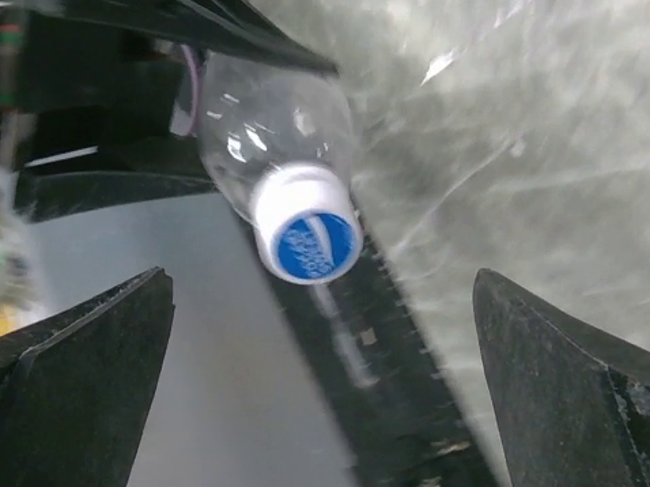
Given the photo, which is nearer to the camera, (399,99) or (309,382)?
(399,99)

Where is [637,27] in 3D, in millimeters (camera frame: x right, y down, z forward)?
(194, -134, 315)

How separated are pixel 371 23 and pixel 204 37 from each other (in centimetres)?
24.7

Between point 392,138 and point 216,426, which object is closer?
point 392,138

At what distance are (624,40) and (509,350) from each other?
29.5cm

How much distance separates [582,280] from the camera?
1.144 feet

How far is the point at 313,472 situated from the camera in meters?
0.490

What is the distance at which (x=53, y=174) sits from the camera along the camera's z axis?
20.7cm

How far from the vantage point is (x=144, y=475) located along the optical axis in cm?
63.8

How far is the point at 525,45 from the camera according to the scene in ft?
1.161

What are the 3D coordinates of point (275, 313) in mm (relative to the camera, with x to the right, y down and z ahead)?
(-45, 64, 500)

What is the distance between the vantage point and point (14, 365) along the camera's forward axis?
83mm

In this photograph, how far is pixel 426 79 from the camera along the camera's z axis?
15.64 inches

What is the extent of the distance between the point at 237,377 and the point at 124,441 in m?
0.428

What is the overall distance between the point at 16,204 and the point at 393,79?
0.292m

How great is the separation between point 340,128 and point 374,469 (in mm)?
343

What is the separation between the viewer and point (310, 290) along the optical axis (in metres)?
0.473

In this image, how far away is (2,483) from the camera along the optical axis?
3.12 inches

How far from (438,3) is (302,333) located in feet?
0.971

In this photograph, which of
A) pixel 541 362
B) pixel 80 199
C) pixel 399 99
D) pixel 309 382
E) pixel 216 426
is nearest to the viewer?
pixel 541 362

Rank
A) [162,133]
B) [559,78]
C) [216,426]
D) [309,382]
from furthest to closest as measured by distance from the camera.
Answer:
[216,426] → [309,382] → [559,78] → [162,133]

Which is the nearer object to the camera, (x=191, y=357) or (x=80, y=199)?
(x=80, y=199)

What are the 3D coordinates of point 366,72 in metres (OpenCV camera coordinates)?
(0.034, -0.139, 0.426)
